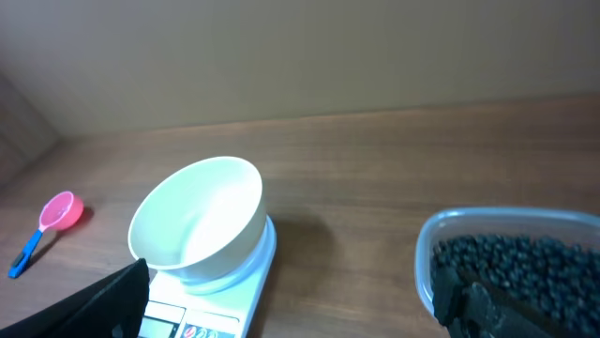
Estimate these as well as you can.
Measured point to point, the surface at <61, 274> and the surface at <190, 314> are 29.6 cm apart.
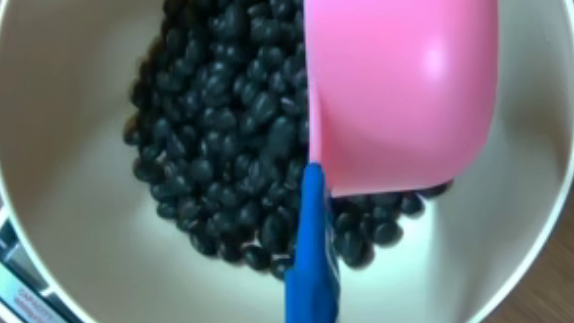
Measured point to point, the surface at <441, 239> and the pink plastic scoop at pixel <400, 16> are 11.6 cm apart.
